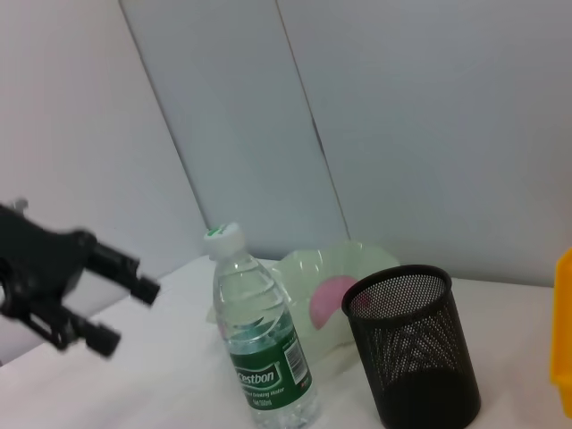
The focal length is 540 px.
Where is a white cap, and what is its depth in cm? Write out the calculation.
Position in the image: (225, 240)
Endpoints: (205, 247), (243, 234)
Apparent size = sqrt((243 - 205)^2 + (247 - 234)^2) = 40 px
Actual size ≈ 3.1 cm
Distance from the camera = focal length * actual size / apparent size = 540 * 3.1 / 40 = 41.9 cm
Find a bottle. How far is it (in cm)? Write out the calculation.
Position in the image: (256, 330)
Endpoints: (224, 338), (291, 317)
Apparent size = sqrt((291 - 224)^2 + (338 - 317)^2) = 70 px
Actual size ≈ 5.7 cm
Distance from the camera = focal length * actual size / apparent size = 540 * 5.7 / 70 = 44.0 cm
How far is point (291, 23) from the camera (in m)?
0.648
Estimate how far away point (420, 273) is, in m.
0.429
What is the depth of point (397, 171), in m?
0.623
